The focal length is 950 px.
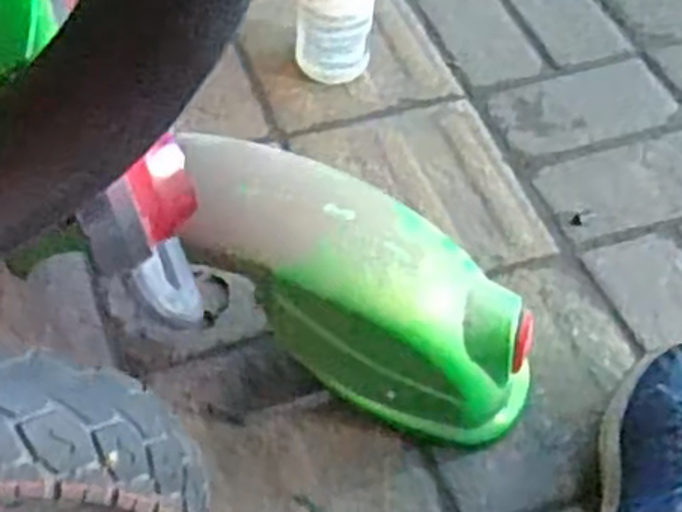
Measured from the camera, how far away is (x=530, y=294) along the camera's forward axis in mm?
830

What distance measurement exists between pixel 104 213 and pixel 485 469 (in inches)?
23.67

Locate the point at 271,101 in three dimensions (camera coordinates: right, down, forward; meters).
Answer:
(-0.068, -0.152, 0.932)

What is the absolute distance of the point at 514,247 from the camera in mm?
850

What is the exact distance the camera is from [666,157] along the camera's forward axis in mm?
934

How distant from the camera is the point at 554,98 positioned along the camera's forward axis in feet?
3.158

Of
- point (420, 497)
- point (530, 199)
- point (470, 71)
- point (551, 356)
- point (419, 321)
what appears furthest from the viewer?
point (470, 71)

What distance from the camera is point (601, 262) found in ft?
2.820

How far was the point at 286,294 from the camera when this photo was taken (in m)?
0.626

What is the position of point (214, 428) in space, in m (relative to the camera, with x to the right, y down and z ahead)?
(-0.095, 0.129, 0.716)

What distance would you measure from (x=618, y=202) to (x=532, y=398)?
235mm

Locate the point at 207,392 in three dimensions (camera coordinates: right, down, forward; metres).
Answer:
(-0.104, 0.105, 0.737)

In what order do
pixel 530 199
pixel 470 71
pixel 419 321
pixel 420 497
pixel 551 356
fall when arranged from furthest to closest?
pixel 470 71 → pixel 530 199 → pixel 551 356 → pixel 420 497 → pixel 419 321

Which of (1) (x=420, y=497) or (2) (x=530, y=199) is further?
(2) (x=530, y=199)

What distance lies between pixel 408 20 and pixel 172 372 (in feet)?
1.557

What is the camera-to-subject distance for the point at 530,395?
2.464 ft

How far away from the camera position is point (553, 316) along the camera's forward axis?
0.819 metres

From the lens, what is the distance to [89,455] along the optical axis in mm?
350

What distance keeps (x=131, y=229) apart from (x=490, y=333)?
495 millimetres

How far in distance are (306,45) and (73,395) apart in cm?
61.3

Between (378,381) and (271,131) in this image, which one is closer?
(378,381)

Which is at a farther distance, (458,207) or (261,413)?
(458,207)

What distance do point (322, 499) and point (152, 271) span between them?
507 mm
